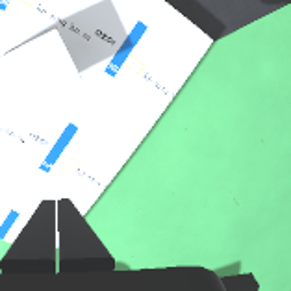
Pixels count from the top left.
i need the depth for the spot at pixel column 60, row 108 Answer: The depth is 9.3 in.
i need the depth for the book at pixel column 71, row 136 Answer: The depth is 9.7 in.
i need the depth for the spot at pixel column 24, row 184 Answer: The depth is 9.9 in.
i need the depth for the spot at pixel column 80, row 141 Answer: The depth is 9.8 in.
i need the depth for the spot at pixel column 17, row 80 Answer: The depth is 7.3 in.
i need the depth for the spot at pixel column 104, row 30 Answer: The depth is 8.8 in.
